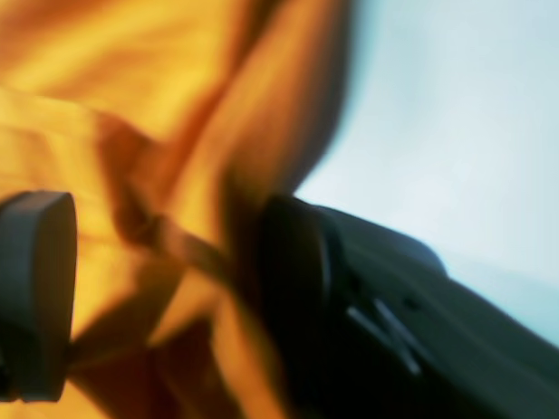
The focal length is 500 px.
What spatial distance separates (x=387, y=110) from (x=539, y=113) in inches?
1.18

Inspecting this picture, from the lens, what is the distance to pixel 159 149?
0.430ft

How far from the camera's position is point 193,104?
13.5 cm

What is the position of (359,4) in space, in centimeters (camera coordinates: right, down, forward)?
(1.8, -5.0, 13.5)

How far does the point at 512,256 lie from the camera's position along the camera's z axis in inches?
4.71

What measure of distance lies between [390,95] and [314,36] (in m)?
0.023

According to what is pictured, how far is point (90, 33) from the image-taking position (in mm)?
152

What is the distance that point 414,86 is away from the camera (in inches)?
5.10

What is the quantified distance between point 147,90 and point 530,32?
0.302 ft

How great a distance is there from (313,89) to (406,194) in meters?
0.033

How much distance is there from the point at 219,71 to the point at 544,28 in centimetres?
7.0

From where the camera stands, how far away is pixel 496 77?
0.124 meters

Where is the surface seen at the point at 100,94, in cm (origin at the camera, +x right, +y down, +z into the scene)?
(-5.6, -3.6, 15.0)

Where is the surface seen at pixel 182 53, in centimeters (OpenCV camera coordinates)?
(-2.8, -4.4, 14.1)

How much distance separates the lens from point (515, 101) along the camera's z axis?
0.123 metres

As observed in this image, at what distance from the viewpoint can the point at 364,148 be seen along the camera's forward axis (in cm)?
13.1

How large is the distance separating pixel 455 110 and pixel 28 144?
123 mm

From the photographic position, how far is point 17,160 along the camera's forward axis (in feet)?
0.506
